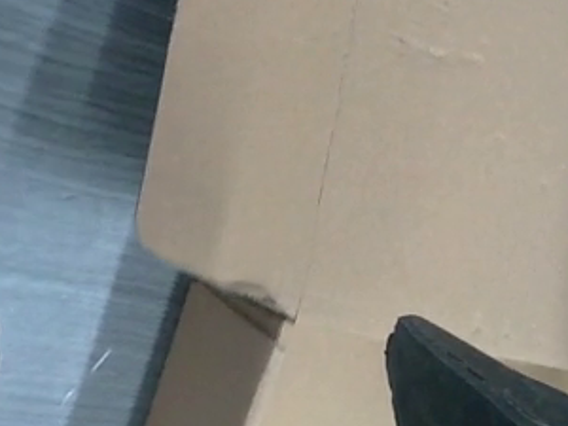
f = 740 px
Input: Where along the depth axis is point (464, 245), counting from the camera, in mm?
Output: 267 mm
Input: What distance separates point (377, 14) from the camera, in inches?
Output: 9.5 in
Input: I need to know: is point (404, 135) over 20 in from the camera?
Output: nope
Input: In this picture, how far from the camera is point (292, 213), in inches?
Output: 8.7 in
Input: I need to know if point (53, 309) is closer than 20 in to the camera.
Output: yep
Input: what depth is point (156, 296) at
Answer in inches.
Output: 10.5 in
